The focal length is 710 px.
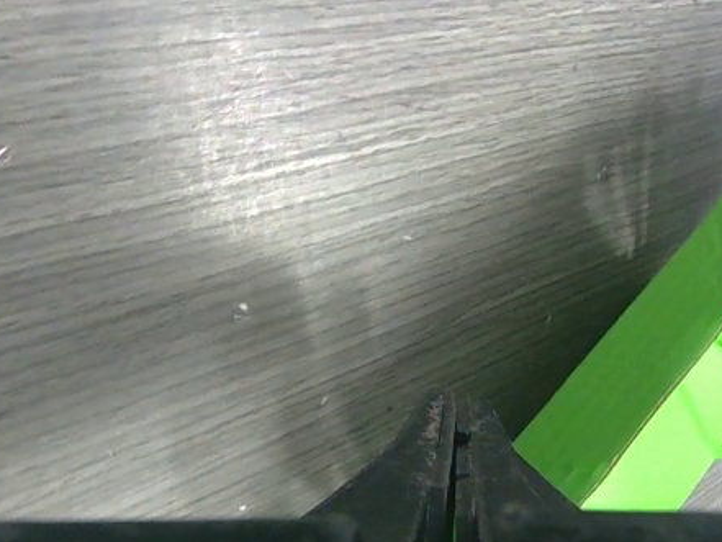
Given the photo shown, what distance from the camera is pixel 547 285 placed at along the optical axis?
212 millimetres

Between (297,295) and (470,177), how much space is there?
0.055 metres

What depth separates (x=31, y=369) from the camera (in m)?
0.140

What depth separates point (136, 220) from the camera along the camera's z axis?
0.142 metres

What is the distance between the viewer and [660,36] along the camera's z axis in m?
0.204

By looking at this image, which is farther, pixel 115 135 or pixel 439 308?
pixel 439 308

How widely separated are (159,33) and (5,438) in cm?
8.0

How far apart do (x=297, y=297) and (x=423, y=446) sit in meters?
0.069

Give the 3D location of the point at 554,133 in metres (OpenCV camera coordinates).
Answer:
(0.054, -0.038, 0.193)

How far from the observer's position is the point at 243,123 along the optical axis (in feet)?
0.482

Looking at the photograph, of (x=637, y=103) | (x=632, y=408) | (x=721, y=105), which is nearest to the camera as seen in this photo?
(x=632, y=408)

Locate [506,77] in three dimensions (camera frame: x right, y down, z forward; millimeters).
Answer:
(37, -49, 178)

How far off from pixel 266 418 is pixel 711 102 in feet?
0.582

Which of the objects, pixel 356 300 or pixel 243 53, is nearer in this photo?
pixel 243 53

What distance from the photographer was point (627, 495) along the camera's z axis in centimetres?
21.5

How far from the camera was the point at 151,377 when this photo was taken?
0.153 meters

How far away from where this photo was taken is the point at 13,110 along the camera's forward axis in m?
0.126

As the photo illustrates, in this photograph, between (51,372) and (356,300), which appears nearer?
(51,372)

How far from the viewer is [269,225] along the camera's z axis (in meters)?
0.156

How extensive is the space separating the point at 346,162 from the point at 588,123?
0.263 feet

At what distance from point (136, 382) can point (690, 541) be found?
0.136 meters

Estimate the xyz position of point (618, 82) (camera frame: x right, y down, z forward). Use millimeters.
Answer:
(75, -55, 201)

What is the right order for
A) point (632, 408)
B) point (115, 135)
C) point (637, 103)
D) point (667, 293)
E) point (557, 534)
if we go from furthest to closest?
point (637, 103) > point (667, 293) > point (632, 408) > point (115, 135) > point (557, 534)
